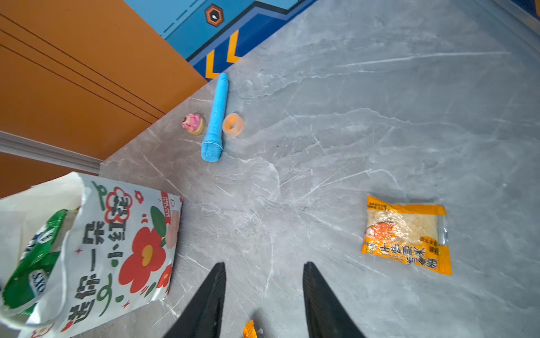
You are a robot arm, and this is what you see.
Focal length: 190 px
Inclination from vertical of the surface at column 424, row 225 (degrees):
64
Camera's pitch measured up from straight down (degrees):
32
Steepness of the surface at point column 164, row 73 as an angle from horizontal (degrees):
90
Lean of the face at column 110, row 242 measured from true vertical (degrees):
19
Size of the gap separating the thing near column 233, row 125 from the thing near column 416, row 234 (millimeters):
299
